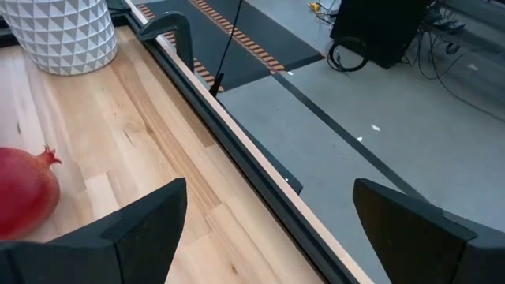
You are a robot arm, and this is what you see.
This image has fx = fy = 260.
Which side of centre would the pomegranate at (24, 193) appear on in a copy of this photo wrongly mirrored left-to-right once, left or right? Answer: Right.
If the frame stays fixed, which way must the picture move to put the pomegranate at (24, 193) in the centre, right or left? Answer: Right.
